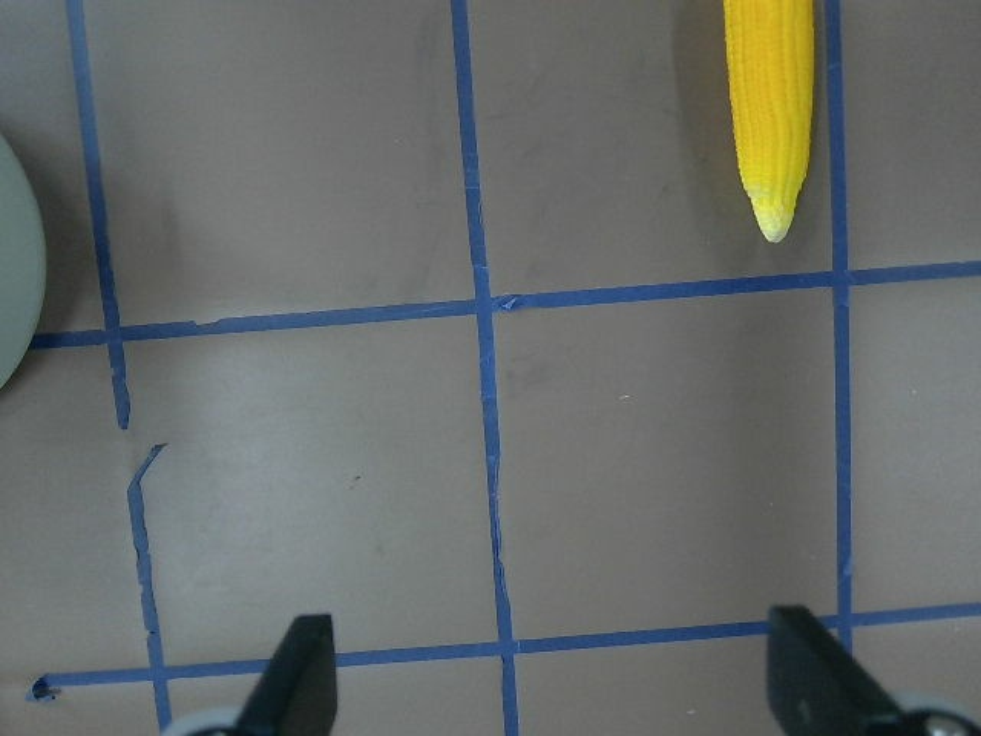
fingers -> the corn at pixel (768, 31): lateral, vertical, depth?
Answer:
The three-part move needed to put the fingertips on the corn at pixel (768, 31) is 14.3 centimetres right, 22.5 centimetres up and 27.4 centimetres forward.
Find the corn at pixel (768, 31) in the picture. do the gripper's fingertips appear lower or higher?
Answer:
In the picture, the gripper's fingertips appear lower than the corn at pixel (768, 31).
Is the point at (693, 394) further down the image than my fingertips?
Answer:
No.
